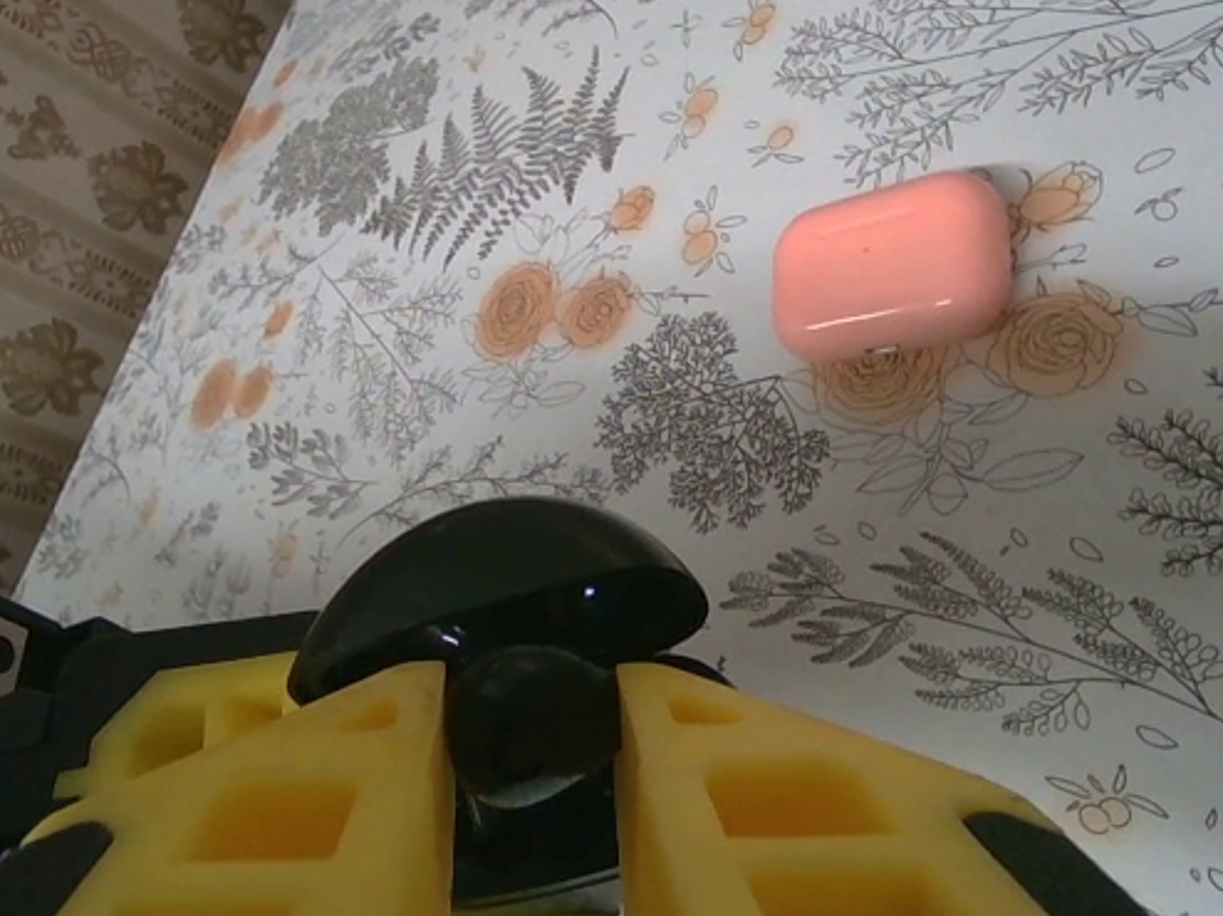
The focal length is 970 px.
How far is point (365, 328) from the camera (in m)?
0.429
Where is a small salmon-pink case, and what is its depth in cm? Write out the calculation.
Position in the image: (897, 268)
Endpoints: (774, 284), (1009, 248)
Size in pixels = sqrt((1009 - 774)^2 + (284 - 248)^2) = 238 px
Actual size: about 5.7 cm
Depth = focal length * actual size / size in pixels = 970 * 5.7 / 238 = 23.2 cm
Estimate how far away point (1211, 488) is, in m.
0.187
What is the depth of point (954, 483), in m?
0.222
